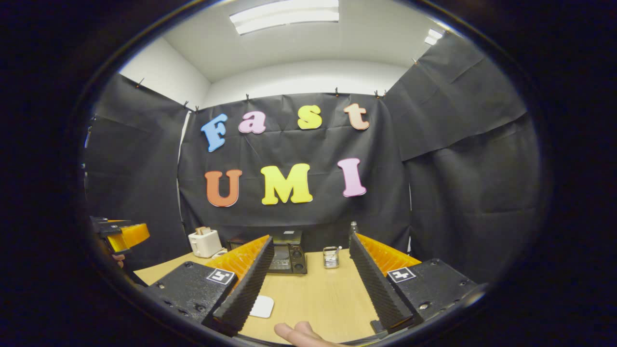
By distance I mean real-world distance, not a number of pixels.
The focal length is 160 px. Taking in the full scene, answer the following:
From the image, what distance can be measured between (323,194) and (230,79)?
6.408 feet

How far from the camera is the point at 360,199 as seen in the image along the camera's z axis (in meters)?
1.045

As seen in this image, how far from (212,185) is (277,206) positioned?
51.8 centimetres

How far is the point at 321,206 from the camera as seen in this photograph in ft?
3.392

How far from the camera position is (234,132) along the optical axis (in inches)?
42.34

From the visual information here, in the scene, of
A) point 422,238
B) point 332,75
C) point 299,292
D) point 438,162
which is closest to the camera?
point 299,292

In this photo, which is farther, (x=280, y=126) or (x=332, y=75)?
(x=332, y=75)

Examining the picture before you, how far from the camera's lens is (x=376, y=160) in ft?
3.651

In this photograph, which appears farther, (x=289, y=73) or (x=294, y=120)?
(x=289, y=73)

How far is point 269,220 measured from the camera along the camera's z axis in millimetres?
1002

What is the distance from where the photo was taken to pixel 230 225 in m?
0.946

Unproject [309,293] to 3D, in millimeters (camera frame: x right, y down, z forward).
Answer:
(1, 496, 420)

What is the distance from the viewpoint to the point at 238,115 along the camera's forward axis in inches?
43.38

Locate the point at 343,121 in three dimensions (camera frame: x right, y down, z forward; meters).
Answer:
(0.286, -0.524, 1.176)

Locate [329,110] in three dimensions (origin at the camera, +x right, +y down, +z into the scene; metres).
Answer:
(0.172, -0.645, 1.199)

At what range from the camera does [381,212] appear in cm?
102.2

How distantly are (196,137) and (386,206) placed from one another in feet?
5.199

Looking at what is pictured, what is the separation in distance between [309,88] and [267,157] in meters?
0.889

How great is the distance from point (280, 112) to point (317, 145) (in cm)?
46.5

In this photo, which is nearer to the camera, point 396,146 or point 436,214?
point 436,214

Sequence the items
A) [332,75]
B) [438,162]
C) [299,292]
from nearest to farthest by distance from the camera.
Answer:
1. [299,292]
2. [438,162]
3. [332,75]

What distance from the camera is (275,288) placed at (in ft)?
1.479

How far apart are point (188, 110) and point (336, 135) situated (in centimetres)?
128.5
